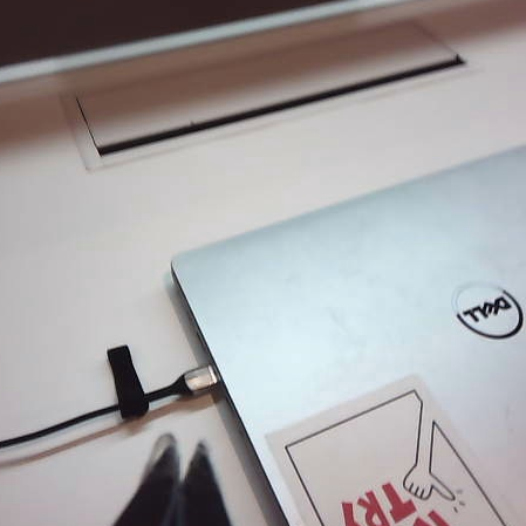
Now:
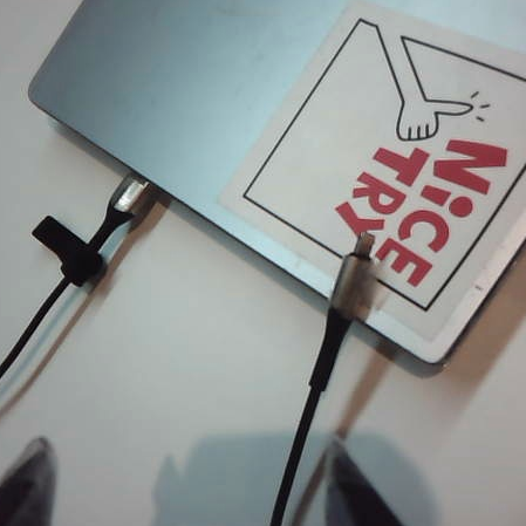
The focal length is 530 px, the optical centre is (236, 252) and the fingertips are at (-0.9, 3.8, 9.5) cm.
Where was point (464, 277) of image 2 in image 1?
out of view
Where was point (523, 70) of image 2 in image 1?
[492, 496]
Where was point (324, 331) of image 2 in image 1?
out of view
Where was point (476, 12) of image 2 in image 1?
[485, 439]
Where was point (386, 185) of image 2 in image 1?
[381, 511]
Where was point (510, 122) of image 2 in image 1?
[471, 524]
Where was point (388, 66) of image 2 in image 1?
[417, 433]
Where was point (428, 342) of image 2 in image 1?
out of view
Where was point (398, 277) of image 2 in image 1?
out of view
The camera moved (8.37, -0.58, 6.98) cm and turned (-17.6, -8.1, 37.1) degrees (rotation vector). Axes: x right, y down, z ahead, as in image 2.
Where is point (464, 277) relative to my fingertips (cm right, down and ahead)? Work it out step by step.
Match in image 1: out of view, so can't triangulate
Depth by eye ≈ 15.7 cm
Right of the camera = (x - centre x) × depth / focal length = (464 - 236) × 15.7 / 530 = 6.8 cm
Down from the camera = (y - centre y) × depth / focal length = (277 - 252) × 15.7 / 530 = 0.7 cm
From the fingertips = (right, down, depth) - fingertips = (6.8, 0.7, 15.7) - (-0.9, 3.8, 9.5) = (7.7, -3.1, 6.2) cm
Between the fingers? no
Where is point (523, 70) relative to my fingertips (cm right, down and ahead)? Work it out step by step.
Match in image 1: (492, 496)
Lens distortion: small
Corrected for the turn = (492, 496) rotated by (17.6, 8.1, -37.1) degrees = (627, 110)
Disparity in x = 627 - 523 = 104 px
Pixels from centre = 627 - 236 = 391 px
Depth = (focal length × move right - pixels from centre × move ahead) / disparity = (530 × 8.37 - 391 × 6.98) / 104 = (4436.1 - 2729.18) / 104 = 1706.92 / 104 = 16.4 cm
Right of the camera = (x - centre x) × depth / focal length = (523 - 236) × 16.4 / 530 = 8.9 cm
Down from the camera = (y - centre y) × depth / focal length = (70 - 252) × 16.4 / 530 = -5.6 cm
From the fingertips = (right, down, depth) - fingertips = (8.9, -5.6, 16.4) - (-0.9, 3.8, 9.5) = (9.8, -9.4, 6.9) cm
Between the fingers? no
